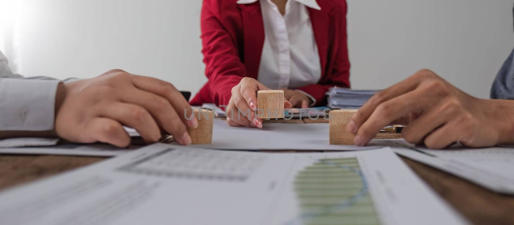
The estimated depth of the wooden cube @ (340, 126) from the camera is 39.7 centimetres.
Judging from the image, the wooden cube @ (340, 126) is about 4.0 centimetres long.
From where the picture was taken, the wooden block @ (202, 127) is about 39.4 centimetres away.
